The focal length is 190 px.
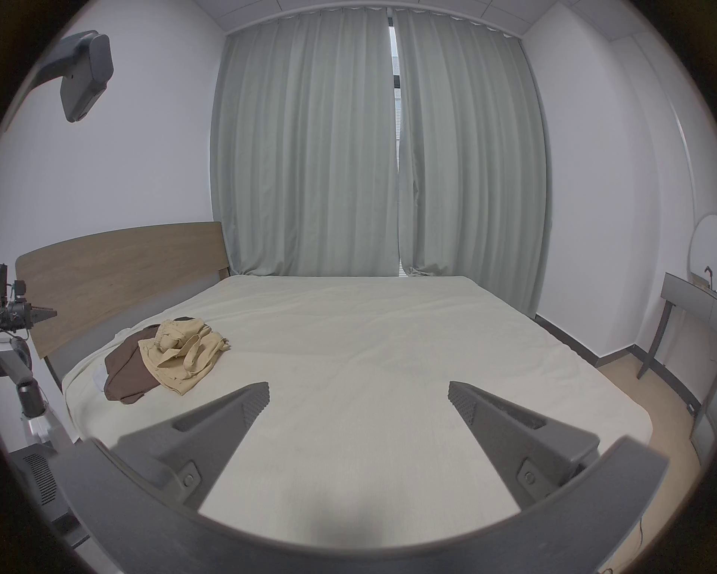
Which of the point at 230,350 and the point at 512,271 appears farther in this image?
the point at 512,271

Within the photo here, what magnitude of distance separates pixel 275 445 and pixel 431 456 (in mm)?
286

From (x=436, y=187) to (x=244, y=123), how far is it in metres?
1.567

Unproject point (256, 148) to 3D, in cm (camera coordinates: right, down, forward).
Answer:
(-78.9, -108.2, 119.5)

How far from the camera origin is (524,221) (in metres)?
1.201

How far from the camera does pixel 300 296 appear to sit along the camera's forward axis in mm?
1048

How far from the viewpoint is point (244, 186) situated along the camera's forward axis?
1291mm

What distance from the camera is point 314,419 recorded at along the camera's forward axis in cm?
35.1

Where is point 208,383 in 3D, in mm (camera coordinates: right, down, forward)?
(-411, 261, 415)

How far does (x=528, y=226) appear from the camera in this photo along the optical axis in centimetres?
119.7

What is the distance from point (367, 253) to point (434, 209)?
58.7cm

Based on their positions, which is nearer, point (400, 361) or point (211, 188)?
point (400, 361)

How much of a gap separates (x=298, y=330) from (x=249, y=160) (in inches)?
55.75

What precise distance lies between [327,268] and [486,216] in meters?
1.285

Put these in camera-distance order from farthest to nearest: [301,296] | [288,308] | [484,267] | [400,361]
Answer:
[484,267] → [301,296] → [288,308] → [400,361]

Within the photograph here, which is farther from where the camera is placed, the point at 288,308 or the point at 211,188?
the point at 211,188

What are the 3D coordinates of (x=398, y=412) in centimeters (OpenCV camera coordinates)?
(8.5, 26.1, 35.9)

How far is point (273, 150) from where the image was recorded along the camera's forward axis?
3.980ft

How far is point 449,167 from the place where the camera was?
1153 millimetres

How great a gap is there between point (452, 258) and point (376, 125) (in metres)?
1.133

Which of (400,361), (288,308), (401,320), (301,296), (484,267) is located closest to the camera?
(400,361)

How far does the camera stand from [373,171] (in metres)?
1.234

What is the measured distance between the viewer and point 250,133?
3.780 ft
